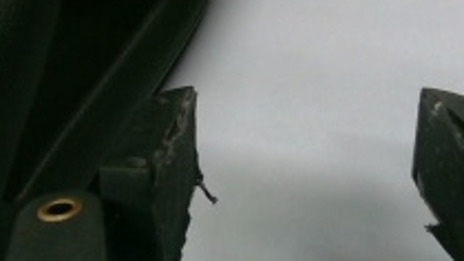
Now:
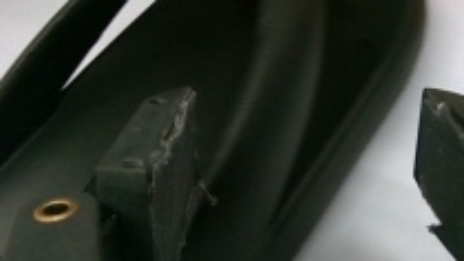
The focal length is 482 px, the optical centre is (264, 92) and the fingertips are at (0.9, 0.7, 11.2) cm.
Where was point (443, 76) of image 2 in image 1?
[250, 7]
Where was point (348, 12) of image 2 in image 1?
out of view
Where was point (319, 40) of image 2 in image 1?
out of view
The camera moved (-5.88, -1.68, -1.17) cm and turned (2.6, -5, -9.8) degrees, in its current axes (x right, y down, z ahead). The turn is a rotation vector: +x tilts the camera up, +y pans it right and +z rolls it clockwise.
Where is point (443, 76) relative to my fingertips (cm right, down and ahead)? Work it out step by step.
Match in image 1: (250, 7)
Lens distortion: small
Corrected for the turn = (250, 7) rotated by (-2.6, 5, 9.8) degrees = (305, 32)
Shift in x = 305 - 443 = -138 px
Pixels from centre = 305 - 264 = 41 px
Depth = (focal length * move right - pixels from centre * move ahead) / shift = (482 * (-5.88) - 41 * (-1.17)) / (-138) = (-2834.16 - (-47.97)) / (-138) = -2786.19 / (-138) = 20.2 cm
Right of the camera = (x - centre x) * depth / focal length = (443 - 264) * 20.2 / 482 = 7.5 cm
Down from the camera = (y - centre y) * depth / focal length = (76 - 92) * 20.2 / 482 = -0.7 cm
Offset = (right, down, depth) - fingertips = (7.5, -0.7, 20.2) - (0.9, 0.7, 11.2) = (6.6, -1.4, 9.0) cm
Between the fingers? no
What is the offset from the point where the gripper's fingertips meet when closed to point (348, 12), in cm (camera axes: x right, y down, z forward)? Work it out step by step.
Match in image 1: out of view, so can't triangulate
Depth by eye: about 20.4 cm
Right of the camera = (x - centre x) * depth / focal length = (348 - 264) * 20.4 / 482 = 3.6 cm
Down from the camera = (y - centre y) * depth / focal length = (12 - 92) * 20.4 / 482 = -3.4 cm
Offset = (right, down, depth) - fingertips = (3.6, -3.4, 20.4) - (0.9, 0.7, 11.2) = (2.7, -4.1, 9.2) cm
Between the fingers? no
